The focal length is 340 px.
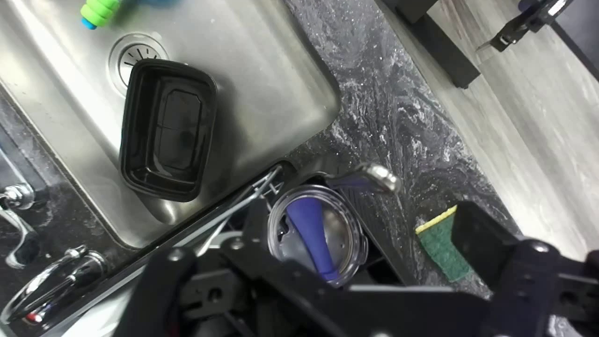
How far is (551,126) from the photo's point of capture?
121.7cm

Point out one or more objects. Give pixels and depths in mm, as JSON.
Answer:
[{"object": "sink", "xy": [266, 80], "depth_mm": 579}, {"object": "worktop", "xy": [388, 113], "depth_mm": 423}]

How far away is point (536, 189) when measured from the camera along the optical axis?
1.262 metres

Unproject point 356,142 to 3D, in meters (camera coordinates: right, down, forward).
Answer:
(0.073, -0.034, 0.435)

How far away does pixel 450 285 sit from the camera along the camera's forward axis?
0.455 m

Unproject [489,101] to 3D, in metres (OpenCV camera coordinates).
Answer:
(0.674, -0.244, 1.221)

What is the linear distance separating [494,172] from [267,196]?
1206 millimetres

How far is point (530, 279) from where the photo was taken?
0.091 m

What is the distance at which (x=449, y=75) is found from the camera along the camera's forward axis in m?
1.195

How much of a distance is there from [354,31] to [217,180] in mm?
362

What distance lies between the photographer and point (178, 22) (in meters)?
0.587

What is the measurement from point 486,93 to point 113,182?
1200 millimetres

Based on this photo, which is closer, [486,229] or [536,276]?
[536,276]

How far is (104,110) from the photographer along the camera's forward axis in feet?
2.022

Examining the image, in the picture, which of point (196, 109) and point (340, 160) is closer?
point (340, 160)

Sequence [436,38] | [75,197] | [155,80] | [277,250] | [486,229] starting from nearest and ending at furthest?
1. [486,229]
2. [277,250]
3. [75,197]
4. [155,80]
5. [436,38]

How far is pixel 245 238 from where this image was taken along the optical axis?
4.74 inches

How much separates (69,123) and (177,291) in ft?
1.962
